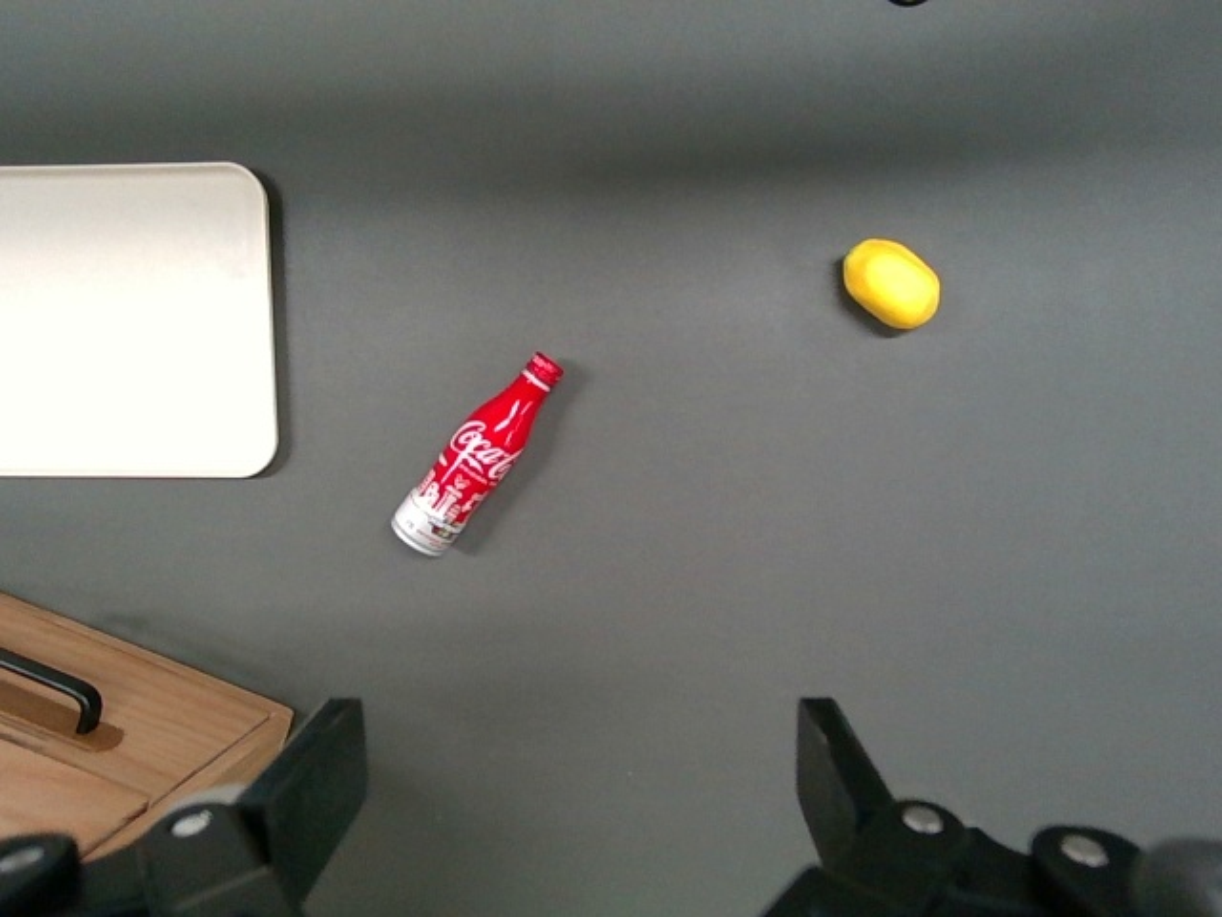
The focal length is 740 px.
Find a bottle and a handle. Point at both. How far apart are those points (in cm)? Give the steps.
Bottle: at (485, 447), depth ≈ 58.4 cm
Handle: at (83, 692), depth ≈ 54.5 cm
Offset in the image plane ≈ 34.8 cm
Depth offset = 58.4 − 54.5 = 3.9 cm
Straight-line distance = √(offset in the image plane² + depth offset²) = √(34.8² + 3.9²) = 35.0 cm
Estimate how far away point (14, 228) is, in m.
0.636
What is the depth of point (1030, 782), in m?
0.631
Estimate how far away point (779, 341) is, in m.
0.608
